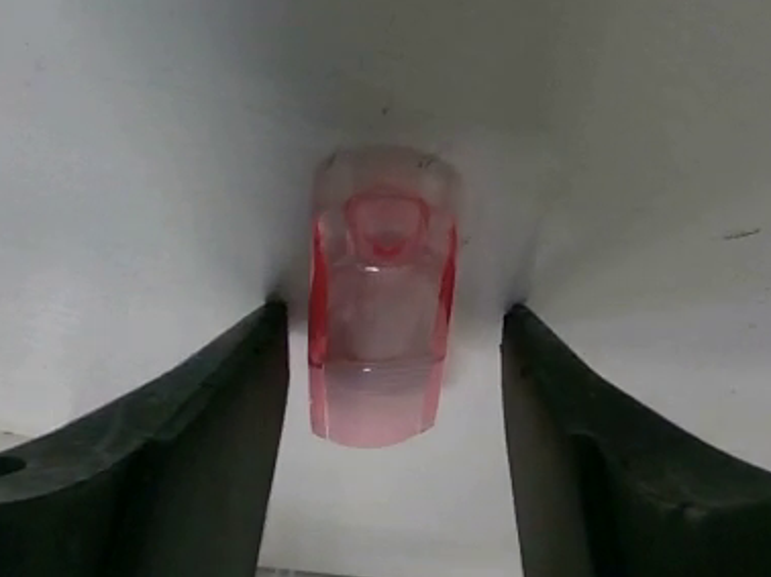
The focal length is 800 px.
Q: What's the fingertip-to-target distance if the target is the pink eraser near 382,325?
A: 31 mm
